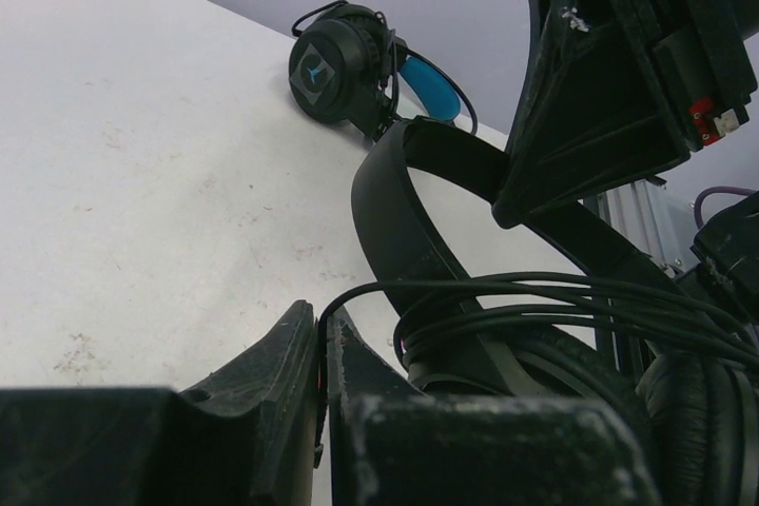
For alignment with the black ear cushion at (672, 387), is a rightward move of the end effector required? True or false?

True

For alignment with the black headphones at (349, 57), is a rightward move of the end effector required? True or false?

True

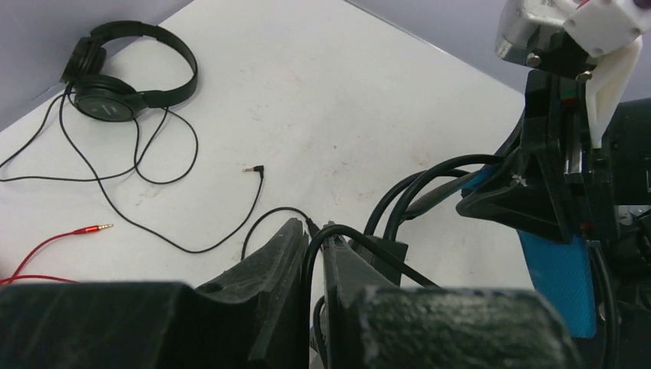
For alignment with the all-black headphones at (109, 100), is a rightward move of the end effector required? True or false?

False

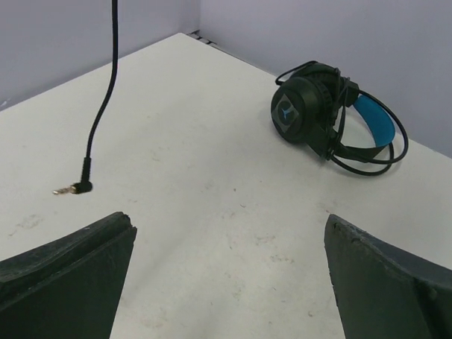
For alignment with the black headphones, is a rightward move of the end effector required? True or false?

True

